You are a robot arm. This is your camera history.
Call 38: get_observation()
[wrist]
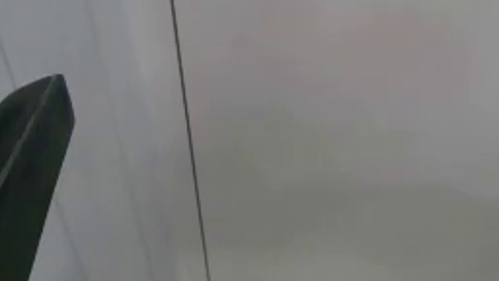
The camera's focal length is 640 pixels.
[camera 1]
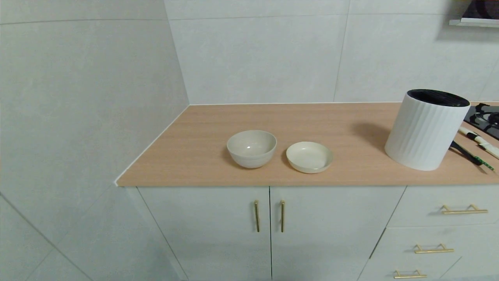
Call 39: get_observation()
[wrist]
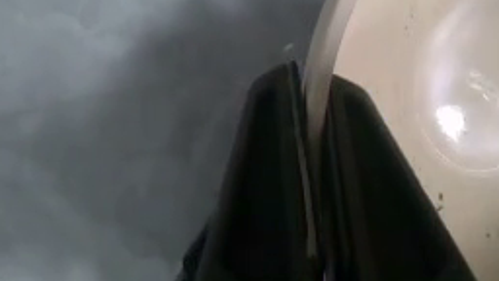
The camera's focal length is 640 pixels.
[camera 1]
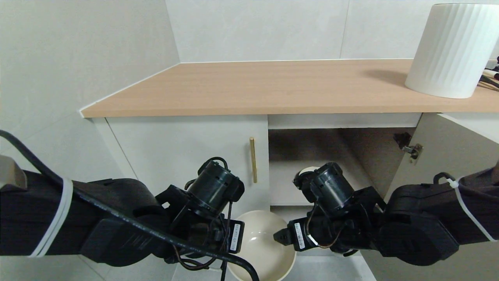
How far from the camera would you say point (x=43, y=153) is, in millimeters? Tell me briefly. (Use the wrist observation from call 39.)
It's roughly 699 millimetres from the lens.

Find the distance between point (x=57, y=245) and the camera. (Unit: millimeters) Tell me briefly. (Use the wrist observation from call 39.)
Roughly 733 millimetres from the viewpoint.

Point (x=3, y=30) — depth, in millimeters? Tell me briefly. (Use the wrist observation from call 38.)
About 301 millimetres.

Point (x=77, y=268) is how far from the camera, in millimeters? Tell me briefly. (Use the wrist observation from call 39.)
Roughly 743 millimetres.

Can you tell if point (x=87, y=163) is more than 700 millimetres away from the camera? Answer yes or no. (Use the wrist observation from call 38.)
No.

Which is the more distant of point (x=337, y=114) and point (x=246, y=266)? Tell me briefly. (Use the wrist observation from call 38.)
Point (x=246, y=266).

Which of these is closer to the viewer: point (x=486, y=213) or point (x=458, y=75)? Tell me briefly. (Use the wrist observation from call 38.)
It looks like point (x=458, y=75) is nearer.

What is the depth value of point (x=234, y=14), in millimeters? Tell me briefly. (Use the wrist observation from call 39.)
About 671 millimetres from the camera.

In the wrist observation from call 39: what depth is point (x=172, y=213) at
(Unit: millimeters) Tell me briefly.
Its depth is about 732 millimetres.

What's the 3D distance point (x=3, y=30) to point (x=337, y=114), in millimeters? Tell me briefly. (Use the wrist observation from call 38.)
I'd say 329 millimetres.

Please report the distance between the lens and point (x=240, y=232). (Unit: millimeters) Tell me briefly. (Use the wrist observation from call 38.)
Roughly 704 millimetres from the viewpoint.

